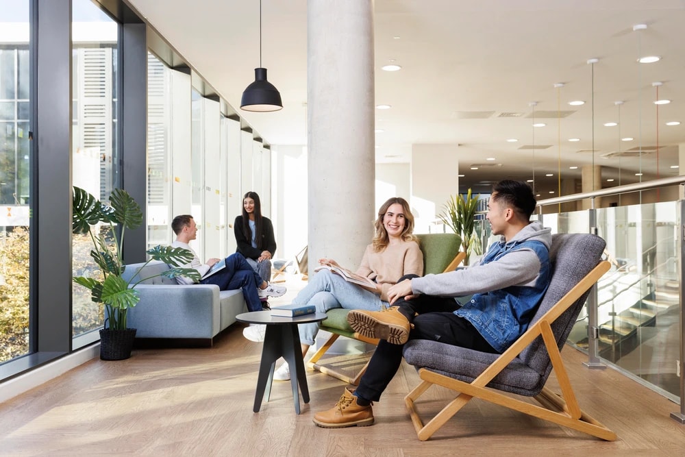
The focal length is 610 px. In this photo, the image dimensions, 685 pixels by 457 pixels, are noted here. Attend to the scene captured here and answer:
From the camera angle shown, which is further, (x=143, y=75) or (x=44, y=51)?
(x=143, y=75)

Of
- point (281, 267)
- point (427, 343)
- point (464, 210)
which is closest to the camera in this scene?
point (427, 343)

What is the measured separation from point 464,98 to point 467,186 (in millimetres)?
17252

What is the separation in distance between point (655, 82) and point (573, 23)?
301 centimetres

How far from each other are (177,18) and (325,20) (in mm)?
2028

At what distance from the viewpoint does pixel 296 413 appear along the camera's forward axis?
309cm

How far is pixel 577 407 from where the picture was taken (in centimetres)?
273

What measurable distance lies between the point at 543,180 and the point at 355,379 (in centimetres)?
2045

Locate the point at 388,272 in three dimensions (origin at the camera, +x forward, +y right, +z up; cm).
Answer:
(397, 30, -28)

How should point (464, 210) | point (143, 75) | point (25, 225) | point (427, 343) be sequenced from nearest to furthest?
point (427, 343) < point (25, 225) < point (143, 75) < point (464, 210)

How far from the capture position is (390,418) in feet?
9.96

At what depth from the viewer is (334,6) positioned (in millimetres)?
4750

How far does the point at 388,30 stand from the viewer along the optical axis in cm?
627

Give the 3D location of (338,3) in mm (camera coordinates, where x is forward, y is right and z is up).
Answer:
(4750, -29, 1745)

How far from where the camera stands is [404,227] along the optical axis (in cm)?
406

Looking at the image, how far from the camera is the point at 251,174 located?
12.8 meters

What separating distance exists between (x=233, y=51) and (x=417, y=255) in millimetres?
4202

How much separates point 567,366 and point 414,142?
1002cm

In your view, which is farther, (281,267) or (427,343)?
(281,267)

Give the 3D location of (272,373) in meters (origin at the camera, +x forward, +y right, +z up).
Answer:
(3.43, -0.39, -0.81)

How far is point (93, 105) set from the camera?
17.5 ft

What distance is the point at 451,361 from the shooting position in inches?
105
